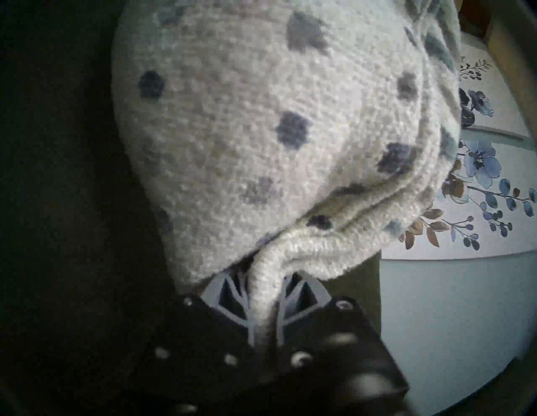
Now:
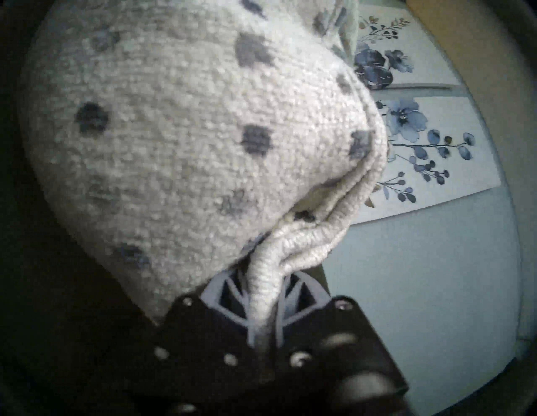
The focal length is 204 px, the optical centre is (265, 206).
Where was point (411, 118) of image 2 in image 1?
[487, 163]
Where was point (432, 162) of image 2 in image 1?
[500, 212]
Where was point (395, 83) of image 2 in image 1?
[476, 124]
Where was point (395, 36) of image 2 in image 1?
[479, 77]
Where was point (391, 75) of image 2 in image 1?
[473, 116]
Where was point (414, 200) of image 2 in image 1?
[477, 248]
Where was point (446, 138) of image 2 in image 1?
[515, 190]
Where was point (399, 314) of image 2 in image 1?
[434, 358]
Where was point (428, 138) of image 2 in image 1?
[500, 187]
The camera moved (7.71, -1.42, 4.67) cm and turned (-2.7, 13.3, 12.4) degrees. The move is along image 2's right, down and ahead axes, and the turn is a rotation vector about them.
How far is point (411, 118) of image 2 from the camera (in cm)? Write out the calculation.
In image 1: (487, 163)
Lens distortion: too large to triangulate
Estimated depth ≈ 99.1 cm
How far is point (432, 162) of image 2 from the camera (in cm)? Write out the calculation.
In image 1: (500, 212)
Lens distortion: too large to triangulate
Estimated depth ≈ 94.4 cm
